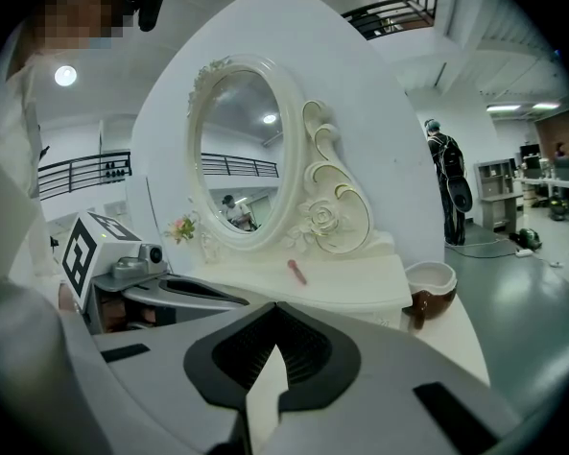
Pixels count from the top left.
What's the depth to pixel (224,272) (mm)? Around 448 mm.
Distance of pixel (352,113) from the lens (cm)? Around 23.8 cm.
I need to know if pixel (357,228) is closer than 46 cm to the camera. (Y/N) Y.
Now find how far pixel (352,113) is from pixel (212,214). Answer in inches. Around 21.5 in.
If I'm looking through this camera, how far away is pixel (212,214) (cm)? Around 53.3 cm.
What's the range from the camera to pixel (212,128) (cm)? Around 46.5 cm.
